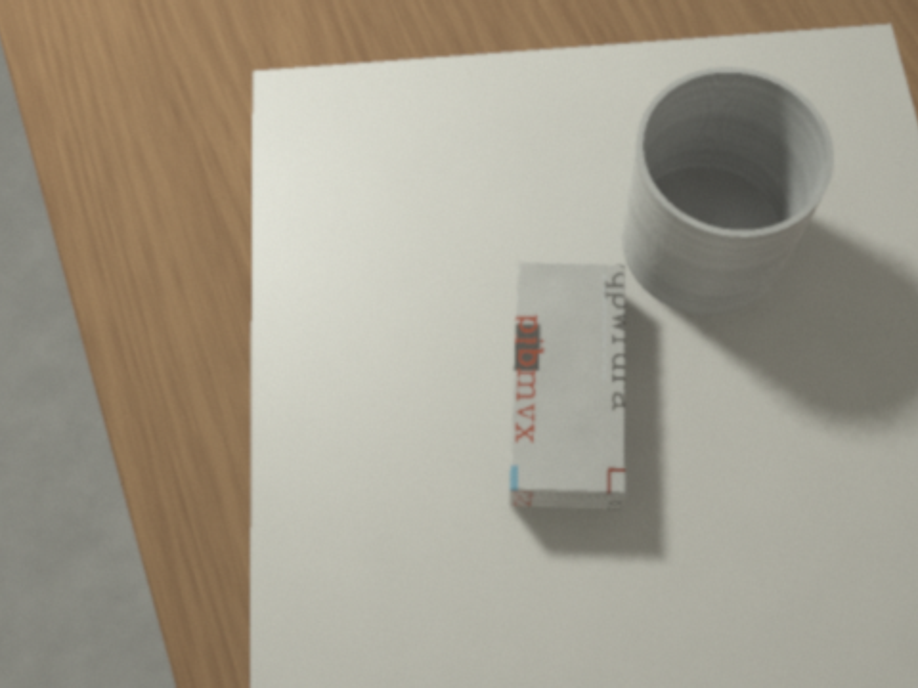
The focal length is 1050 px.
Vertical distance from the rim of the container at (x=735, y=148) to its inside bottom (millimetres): 70
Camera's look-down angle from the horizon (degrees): 68
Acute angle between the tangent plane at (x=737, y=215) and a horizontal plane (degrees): 0
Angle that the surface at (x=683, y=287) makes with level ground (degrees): 89
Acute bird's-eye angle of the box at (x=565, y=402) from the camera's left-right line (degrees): 87
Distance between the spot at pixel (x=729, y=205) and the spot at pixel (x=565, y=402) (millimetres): 128
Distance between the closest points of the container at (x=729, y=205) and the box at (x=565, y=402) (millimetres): 9
